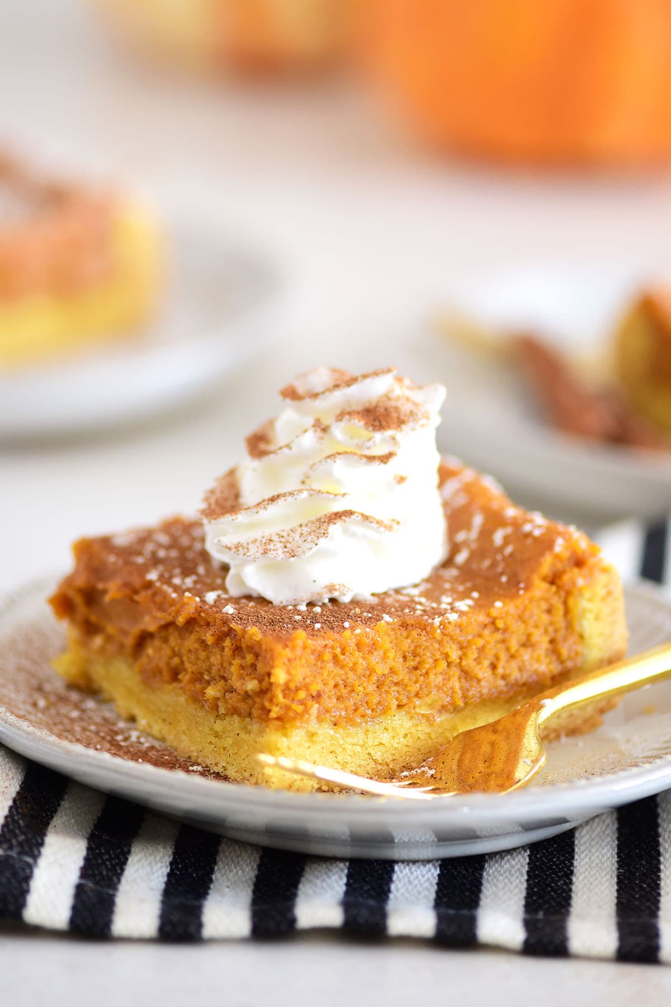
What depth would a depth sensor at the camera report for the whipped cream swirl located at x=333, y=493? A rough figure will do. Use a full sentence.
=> Looking through the camera, the whipped cream swirl located at x=333, y=493 is about 36 centimeters away.
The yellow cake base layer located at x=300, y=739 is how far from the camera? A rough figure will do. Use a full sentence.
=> The image puts the yellow cake base layer located at x=300, y=739 at a depth of 34 centimeters.
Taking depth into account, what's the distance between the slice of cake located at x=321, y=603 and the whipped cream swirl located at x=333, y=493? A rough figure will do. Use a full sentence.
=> From the slice of cake located at x=321, y=603 to the whipped cream swirl located at x=333, y=493 it is 2 centimeters.
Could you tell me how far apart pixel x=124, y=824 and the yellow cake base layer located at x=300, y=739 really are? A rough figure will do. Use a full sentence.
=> Measured point to point, pixel x=124, y=824 and the yellow cake base layer located at x=300, y=739 are 3 centimeters apart.
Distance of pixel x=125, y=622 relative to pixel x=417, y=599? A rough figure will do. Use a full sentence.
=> The distance of pixel x=417, y=599 from pixel x=125, y=622 is about 5 centimeters.
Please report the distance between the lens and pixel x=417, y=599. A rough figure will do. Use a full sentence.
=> The distance between the lens and pixel x=417, y=599 is 35 centimeters.
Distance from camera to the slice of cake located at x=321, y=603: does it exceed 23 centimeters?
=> yes
